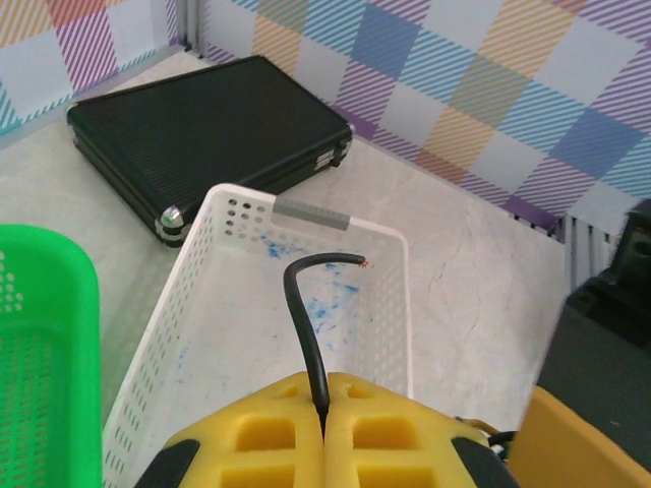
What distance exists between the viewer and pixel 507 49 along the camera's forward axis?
55.1 cm

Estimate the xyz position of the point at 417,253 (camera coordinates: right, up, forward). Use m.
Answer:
(0.129, -0.011, 0.529)

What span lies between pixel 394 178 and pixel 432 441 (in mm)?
571

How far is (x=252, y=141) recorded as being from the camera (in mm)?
480

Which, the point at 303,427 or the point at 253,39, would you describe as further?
the point at 253,39

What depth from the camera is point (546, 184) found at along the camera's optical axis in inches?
25.66

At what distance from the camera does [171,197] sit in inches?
15.74

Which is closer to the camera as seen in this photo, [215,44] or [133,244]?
[133,244]

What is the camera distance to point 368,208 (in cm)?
55.6

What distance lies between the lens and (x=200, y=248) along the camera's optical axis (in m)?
0.396

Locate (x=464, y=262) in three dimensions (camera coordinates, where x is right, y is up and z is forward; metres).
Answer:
(0.196, -0.024, 0.541)

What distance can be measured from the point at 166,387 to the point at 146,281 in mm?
115

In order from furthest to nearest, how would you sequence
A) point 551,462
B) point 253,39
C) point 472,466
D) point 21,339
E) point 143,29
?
point 253,39
point 143,29
point 21,339
point 551,462
point 472,466

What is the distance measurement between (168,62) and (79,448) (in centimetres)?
60.0

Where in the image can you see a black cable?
(298, 307)

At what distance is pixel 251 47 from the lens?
0.710m

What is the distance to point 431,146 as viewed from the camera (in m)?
0.694

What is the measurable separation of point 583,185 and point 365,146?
13.83 inches
